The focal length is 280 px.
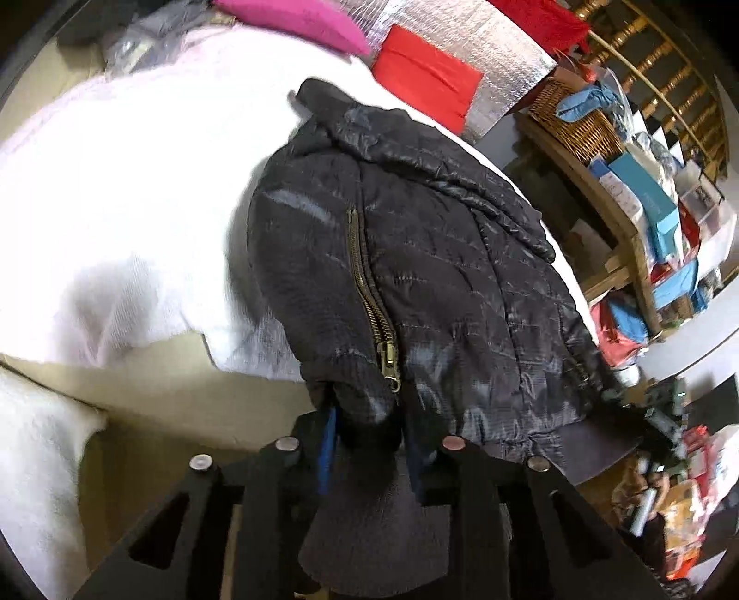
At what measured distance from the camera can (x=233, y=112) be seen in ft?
0.720

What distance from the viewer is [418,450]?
75 mm

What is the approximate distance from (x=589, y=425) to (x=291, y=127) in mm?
498

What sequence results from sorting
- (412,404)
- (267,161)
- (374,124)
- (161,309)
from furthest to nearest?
(374,124) → (267,161) → (161,309) → (412,404)

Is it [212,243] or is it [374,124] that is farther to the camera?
[374,124]

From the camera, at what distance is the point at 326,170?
0.215 meters

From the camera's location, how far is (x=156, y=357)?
5.09 inches

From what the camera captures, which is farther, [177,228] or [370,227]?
[370,227]

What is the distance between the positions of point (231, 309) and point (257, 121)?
21.8cm

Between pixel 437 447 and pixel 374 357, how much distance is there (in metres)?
0.058

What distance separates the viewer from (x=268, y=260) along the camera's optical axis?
0.140 metres

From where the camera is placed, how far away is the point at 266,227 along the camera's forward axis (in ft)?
0.498

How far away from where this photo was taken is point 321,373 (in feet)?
0.354

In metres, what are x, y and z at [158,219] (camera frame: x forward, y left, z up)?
(0.133, 0.130, 0.061)

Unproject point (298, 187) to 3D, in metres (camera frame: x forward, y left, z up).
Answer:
(0.184, 0.050, 0.093)

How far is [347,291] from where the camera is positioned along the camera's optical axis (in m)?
0.153

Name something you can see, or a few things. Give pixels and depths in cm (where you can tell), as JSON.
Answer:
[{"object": "wicker basket", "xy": [577, 125]}, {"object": "brass zipper", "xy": [369, 295], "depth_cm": 16.8}, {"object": "wooden shelf", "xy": [624, 221]}, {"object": "red cushion", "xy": [427, 75]}, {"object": "black quilted jacket", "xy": [439, 277], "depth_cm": 20.8}]

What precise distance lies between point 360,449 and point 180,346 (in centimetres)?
11.5
